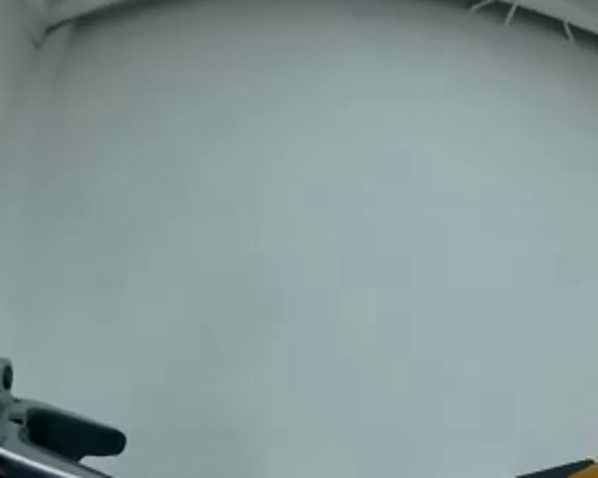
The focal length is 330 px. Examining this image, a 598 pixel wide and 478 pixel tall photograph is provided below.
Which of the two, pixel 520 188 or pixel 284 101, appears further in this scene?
pixel 284 101

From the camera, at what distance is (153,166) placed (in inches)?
53.20

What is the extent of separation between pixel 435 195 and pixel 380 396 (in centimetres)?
74.6

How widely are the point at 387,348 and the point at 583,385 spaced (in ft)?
2.672

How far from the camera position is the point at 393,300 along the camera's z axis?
3.507 ft

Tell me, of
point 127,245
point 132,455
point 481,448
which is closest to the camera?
point 481,448

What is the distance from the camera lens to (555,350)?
923 millimetres

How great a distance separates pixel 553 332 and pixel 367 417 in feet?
2.539

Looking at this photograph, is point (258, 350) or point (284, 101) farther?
point (284, 101)

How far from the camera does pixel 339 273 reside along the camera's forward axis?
1.122 metres

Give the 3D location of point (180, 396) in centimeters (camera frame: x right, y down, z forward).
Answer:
(-42.9, 49.3, 107.2)

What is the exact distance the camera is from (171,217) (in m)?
1.273

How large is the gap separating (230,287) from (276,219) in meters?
0.273

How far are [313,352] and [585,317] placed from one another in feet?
3.509

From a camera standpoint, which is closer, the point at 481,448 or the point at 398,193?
the point at 481,448

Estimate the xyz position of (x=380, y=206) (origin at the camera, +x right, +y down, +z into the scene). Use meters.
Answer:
(0.278, -0.122, 1.182)

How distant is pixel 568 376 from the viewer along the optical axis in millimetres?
880

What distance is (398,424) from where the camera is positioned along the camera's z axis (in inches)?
36.55

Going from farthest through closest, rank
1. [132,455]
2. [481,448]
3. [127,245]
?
[127,245] > [132,455] > [481,448]

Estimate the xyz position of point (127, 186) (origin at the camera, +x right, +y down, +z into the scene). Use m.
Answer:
(-0.649, -0.220, 1.344)

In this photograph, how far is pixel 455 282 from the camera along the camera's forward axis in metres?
1.060

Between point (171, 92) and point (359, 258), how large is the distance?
3.420ft

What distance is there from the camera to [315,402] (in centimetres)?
99.6
